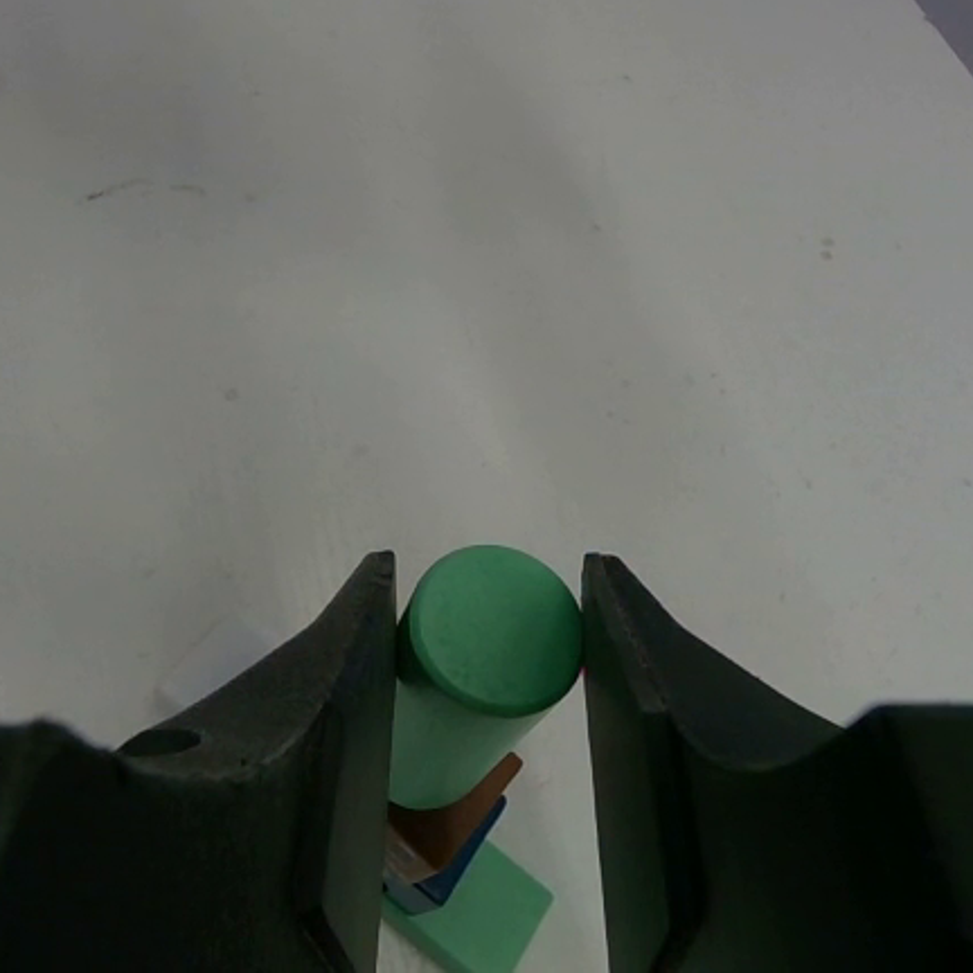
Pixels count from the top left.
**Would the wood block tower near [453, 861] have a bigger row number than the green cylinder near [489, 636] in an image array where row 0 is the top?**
yes

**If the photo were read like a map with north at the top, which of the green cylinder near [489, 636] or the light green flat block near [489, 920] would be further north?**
the green cylinder

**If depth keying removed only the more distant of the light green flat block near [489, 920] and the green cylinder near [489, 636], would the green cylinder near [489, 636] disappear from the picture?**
no

